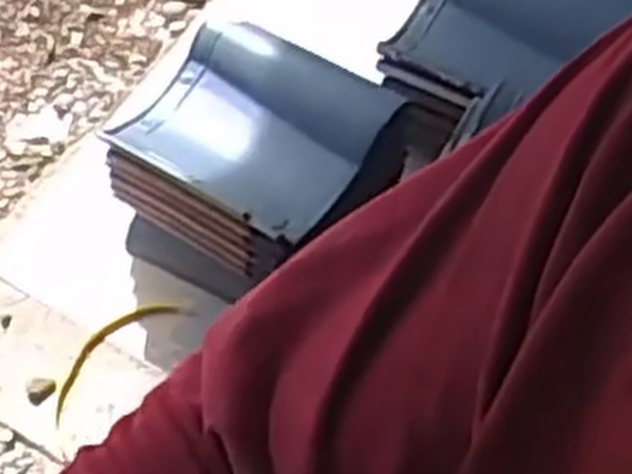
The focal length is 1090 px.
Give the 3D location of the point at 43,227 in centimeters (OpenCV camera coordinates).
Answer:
(-42.2, -1.5, 166.2)

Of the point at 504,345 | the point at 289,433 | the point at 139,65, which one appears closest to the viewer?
the point at 504,345

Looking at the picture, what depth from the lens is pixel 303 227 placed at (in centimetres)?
145.2

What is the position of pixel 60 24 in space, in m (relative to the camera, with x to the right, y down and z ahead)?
(-0.471, -0.392, 1.978)

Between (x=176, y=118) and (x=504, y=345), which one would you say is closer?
(x=504, y=345)

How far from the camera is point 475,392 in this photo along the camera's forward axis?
31.7 cm

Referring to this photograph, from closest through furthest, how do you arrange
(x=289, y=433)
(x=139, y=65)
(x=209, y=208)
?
(x=289, y=433)
(x=209, y=208)
(x=139, y=65)

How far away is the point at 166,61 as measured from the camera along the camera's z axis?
1.940 meters

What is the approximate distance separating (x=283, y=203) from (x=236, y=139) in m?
0.129

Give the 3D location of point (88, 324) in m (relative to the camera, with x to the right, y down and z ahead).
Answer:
(-0.336, 0.130, 1.594)

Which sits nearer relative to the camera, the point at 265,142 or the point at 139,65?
the point at 265,142

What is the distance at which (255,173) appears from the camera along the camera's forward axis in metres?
1.522

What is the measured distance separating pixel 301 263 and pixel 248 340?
0.108 feet

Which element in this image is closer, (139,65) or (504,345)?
(504,345)

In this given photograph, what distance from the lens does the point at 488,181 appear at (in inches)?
13.32

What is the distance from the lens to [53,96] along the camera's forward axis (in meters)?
1.877

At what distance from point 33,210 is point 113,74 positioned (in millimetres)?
362

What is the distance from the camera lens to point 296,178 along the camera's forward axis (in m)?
1.522

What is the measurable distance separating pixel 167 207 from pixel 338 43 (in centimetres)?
68.6

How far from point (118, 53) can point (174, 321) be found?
0.603m

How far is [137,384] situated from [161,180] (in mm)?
299

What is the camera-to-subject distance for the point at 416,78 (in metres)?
1.665

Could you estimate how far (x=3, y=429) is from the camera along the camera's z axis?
1.509 meters
